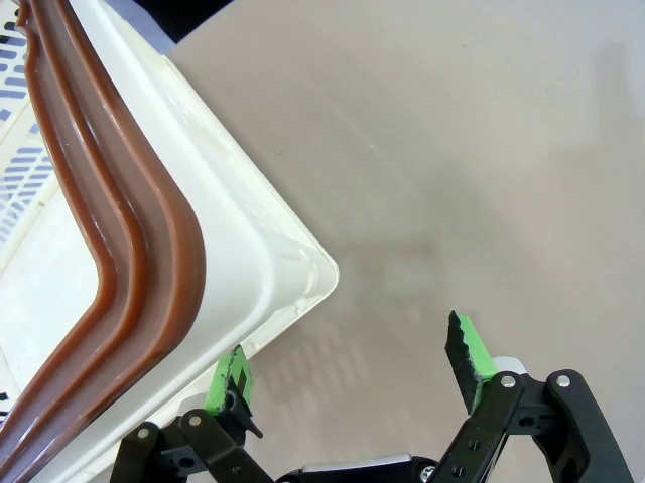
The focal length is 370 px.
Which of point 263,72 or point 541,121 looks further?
point 263,72

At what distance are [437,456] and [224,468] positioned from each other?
0.683ft

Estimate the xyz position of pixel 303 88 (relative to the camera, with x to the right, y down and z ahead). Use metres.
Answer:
(-0.014, -0.122, 0.261)

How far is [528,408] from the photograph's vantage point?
0.088 meters

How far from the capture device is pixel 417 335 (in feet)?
0.768

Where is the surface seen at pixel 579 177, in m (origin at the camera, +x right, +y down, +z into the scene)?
(0.193, -0.052, 0.223)

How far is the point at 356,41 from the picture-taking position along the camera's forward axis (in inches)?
10.14

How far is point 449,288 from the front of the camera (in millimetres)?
234

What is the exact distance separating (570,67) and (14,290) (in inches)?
22.99

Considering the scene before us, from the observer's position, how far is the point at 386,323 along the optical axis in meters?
0.238

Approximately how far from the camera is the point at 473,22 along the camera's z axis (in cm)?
24.4

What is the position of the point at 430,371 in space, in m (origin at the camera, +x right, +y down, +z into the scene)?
(0.073, 0.085, 0.231)

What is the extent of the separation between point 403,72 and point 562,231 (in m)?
0.166

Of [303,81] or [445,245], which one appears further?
[303,81]

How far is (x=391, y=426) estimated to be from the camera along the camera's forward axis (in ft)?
0.760

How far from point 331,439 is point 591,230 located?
245mm

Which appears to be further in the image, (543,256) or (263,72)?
(263,72)

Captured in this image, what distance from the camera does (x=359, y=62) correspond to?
0.256m

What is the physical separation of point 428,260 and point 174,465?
0.644 feet

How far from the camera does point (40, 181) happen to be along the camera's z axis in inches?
10.34

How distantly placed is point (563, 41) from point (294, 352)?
340mm
